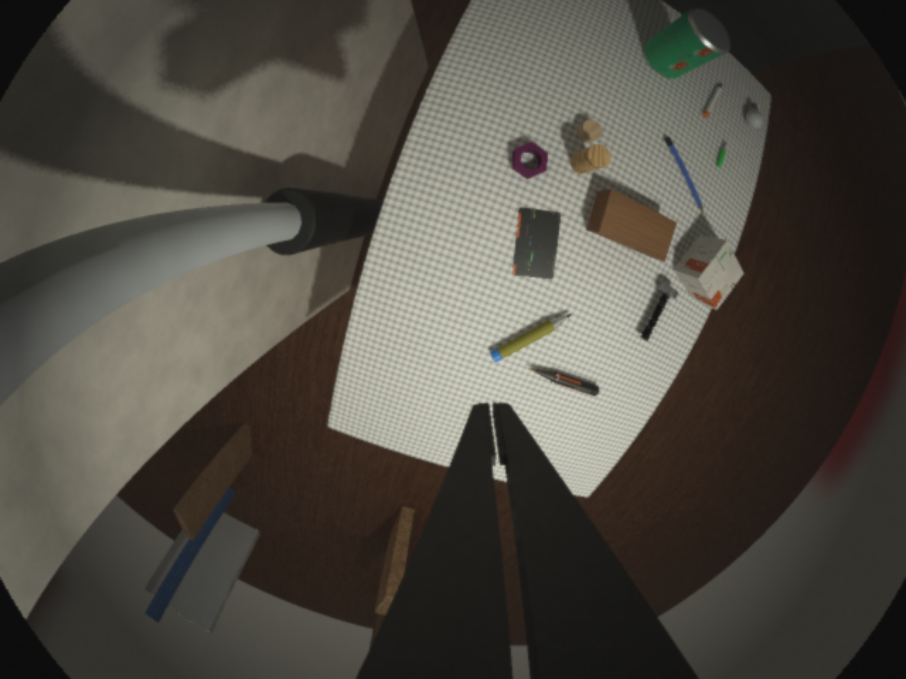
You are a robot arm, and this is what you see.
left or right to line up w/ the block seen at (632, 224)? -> right
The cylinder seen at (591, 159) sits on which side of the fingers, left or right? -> right
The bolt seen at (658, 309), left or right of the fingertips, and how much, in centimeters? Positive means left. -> -26.9
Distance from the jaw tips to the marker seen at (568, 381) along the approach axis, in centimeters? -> 28.7
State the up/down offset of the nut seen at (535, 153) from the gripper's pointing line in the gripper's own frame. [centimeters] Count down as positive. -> -12.9
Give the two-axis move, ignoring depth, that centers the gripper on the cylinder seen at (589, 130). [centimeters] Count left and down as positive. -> (-14.5, -16.5)
